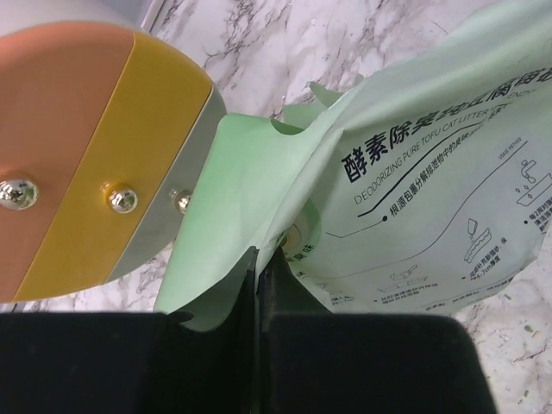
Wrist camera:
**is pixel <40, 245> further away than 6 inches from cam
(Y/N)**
Y

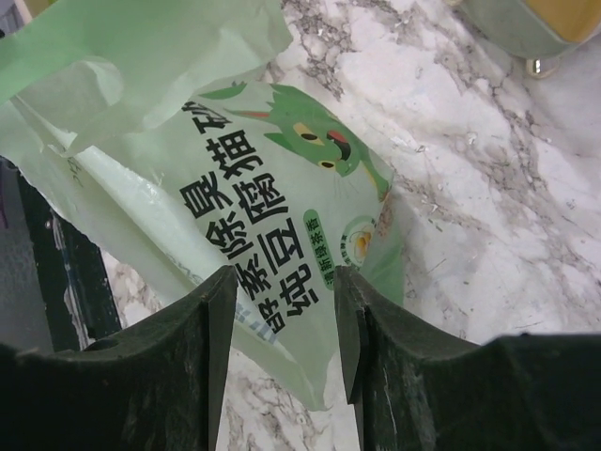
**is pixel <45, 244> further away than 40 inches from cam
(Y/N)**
N

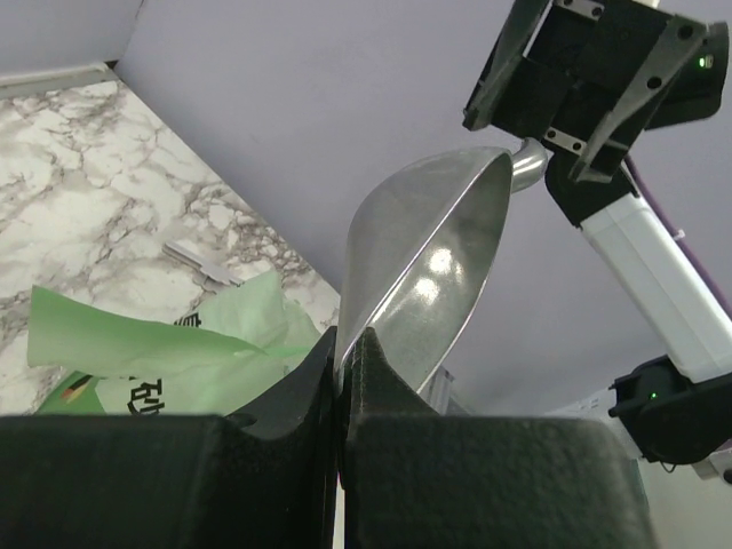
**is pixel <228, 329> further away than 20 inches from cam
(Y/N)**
N

